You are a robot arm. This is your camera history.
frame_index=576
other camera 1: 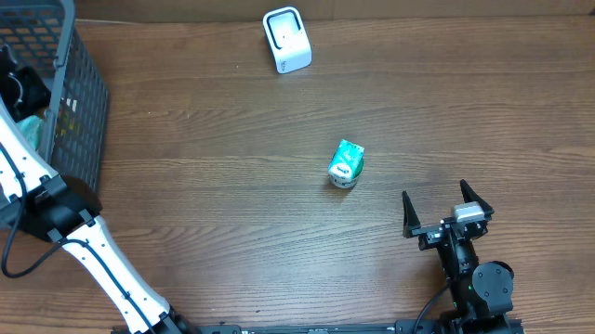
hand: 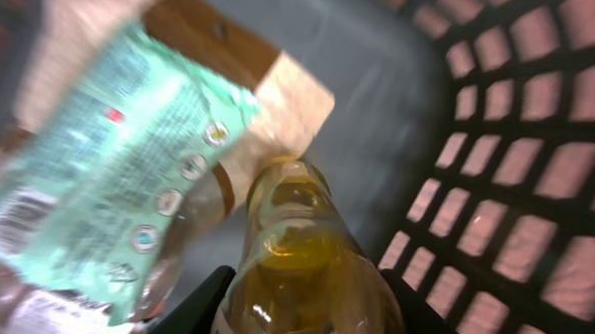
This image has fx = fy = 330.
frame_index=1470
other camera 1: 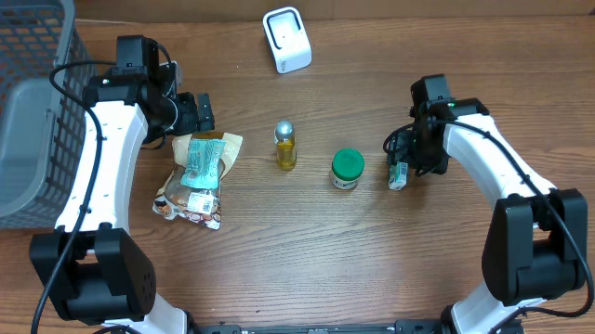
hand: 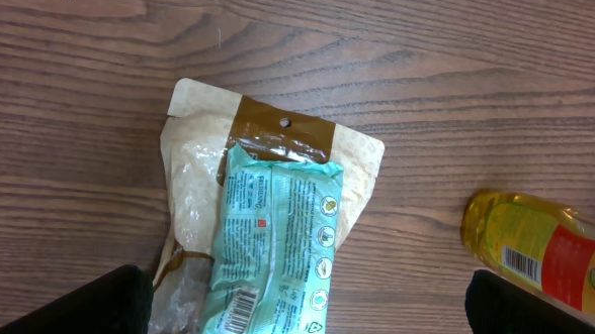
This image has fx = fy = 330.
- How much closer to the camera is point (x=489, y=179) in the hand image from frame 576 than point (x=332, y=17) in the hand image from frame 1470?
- 7.5 centimeters.
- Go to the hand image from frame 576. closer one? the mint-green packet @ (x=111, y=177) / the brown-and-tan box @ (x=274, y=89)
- The mint-green packet.
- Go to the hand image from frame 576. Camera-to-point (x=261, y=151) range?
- 18.7 centimeters.
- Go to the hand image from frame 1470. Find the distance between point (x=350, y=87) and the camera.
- 24.0 centimeters.
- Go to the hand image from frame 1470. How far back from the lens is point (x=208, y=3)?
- 21.9 centimeters.
